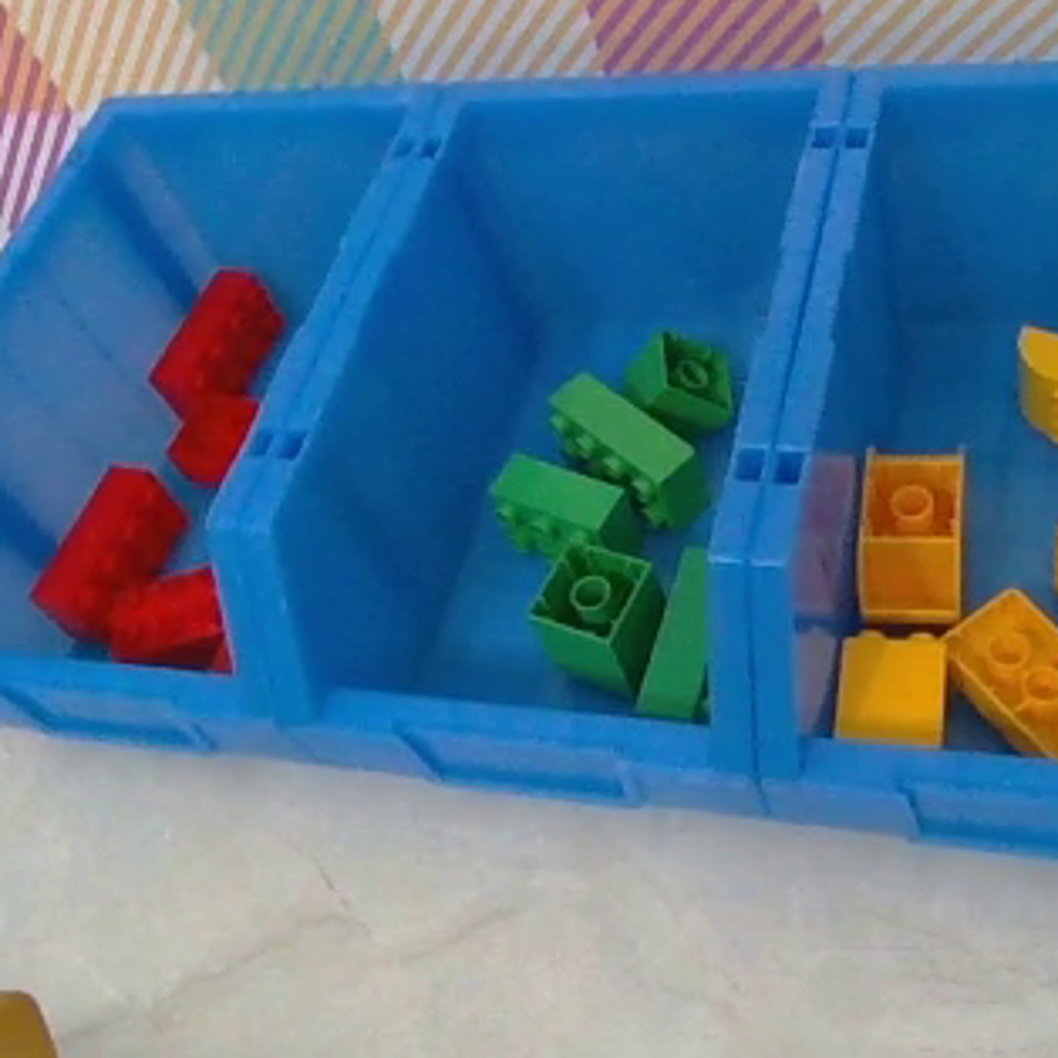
Exchanging the red lego at <122, 537> with the green lego at <594, 614>, does the green lego at <594, 614> travel toward the image's left or right side?
=> left
When packing a bag, which of the blue plastic three-compartment bin at <470, 244> or the green lego at <594, 614> is the less bulky item to fit in?
=> the green lego
Which way in the image should the red lego at <122, 537> be dragged so it ends up nearer the green lego at <594, 614>, left or right?
=> right
Which would be harder to squeeze onto a nearly full shelf, the blue plastic three-compartment bin at <470, 244> or the green lego at <594, 614>?
=> the blue plastic three-compartment bin
